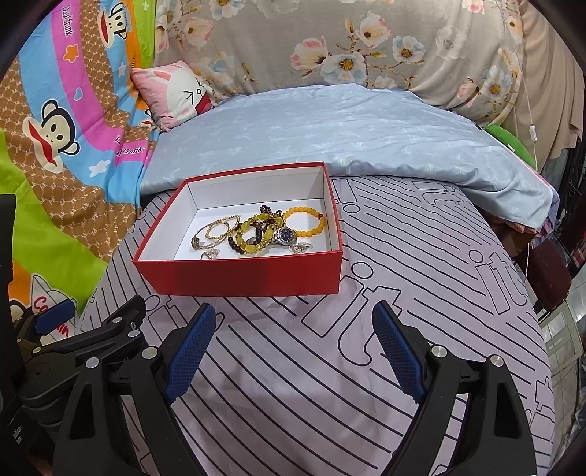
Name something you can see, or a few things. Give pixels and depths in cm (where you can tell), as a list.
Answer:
- tangled bracelets (256, 232)
- bed (440, 292): 22.0 cm

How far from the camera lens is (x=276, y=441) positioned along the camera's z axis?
14.0 centimetres

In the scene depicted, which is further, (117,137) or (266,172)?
(117,137)

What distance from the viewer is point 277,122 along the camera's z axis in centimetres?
59.2

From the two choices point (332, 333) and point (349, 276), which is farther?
point (349, 276)

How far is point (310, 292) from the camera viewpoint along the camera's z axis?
236mm

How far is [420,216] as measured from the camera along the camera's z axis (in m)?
0.310

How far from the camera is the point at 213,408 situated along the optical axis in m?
0.163

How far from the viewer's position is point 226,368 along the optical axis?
19.2cm

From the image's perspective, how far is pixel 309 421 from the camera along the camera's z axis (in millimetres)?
153

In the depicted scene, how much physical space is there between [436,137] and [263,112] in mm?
575

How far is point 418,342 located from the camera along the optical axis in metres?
0.073

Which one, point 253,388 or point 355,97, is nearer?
point 253,388

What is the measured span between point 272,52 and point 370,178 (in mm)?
887

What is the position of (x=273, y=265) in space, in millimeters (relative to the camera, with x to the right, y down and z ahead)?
(-19, 17, 202)

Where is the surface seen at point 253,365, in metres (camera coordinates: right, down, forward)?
(-0.038, 0.113, 0.193)

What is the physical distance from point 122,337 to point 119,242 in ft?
1.404

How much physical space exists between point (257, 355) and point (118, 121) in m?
0.797
